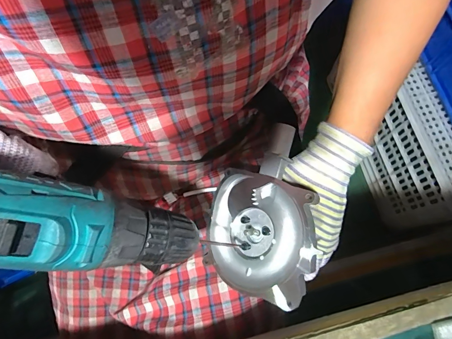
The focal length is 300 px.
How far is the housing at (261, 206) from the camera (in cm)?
30.2
